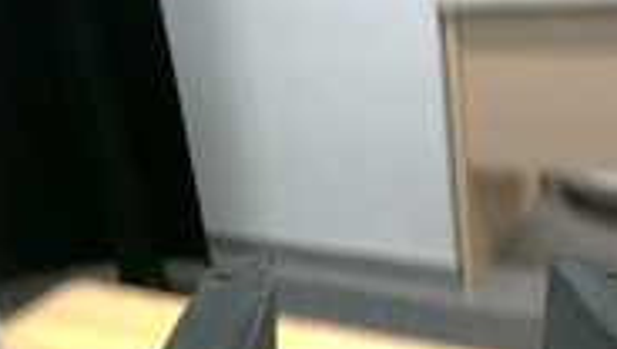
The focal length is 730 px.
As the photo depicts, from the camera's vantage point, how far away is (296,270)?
6.525 feet

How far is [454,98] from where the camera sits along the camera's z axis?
5.198ft

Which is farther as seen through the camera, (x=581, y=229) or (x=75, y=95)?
(x=581, y=229)

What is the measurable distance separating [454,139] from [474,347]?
460 mm

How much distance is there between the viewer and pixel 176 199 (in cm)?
178.5

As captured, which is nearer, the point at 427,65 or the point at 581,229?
the point at 427,65

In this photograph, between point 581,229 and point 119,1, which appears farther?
point 581,229

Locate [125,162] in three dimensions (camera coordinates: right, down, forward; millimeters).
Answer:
(-423, -23, 1746)

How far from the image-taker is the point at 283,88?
1804mm

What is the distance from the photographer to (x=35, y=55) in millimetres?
1704

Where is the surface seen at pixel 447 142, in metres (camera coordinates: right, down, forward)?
(0.313, -0.069, 1.634)

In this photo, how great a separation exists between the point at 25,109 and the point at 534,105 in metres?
1.119

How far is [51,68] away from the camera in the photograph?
1.695 meters

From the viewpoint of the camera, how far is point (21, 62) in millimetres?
1684

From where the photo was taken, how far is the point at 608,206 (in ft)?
6.724

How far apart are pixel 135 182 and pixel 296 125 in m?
0.411

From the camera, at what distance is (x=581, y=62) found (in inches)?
56.04

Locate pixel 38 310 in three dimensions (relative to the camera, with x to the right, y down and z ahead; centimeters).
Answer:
(-26.4, 13.4, 72.0)

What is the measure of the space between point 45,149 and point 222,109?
44.2 centimetres

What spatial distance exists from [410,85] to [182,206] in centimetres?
61.6

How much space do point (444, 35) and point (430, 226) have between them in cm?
46.1
